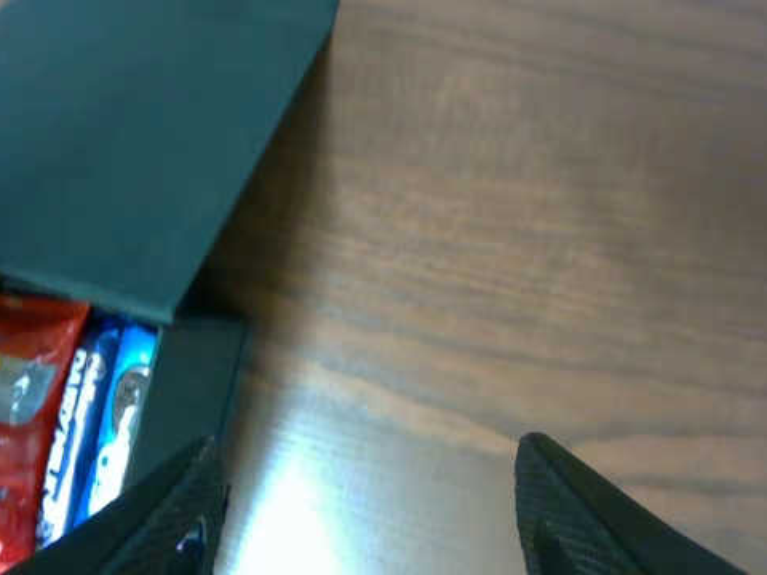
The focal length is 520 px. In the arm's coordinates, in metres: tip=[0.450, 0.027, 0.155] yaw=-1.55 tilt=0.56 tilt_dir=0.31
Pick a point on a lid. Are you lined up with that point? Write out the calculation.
Lid: at (56, 166)
Going straight down, the gripper lands at: (423, 391)
Gap right in the picture ≈ -0.165 m
Gap up in the picture ≈ 0.104 m
Picture right, in the arm's axes = (cos(yaw), sin(yaw)) = (cos(-1.55), sin(-1.55)) = (0.021, -1.000)
Picture up, in the arm's axes = (-sin(yaw), cos(yaw)) = (1.000, 0.021)
Move = gap right * picture right + gap up * picture up = -0.165 * (0.021, -1.000) + 0.104 * (1.000, 0.021) = (0.101, 0.167) m
Goal = tip + move = (0.450, 0.027) + (0.101, 0.167) = (0.551, 0.194) m
Distance to move = sqrt(0.101^2 + 0.167^2) = 0.195 m
Lined up (within 0.02 m)? 0.195 >= 0.02, so no
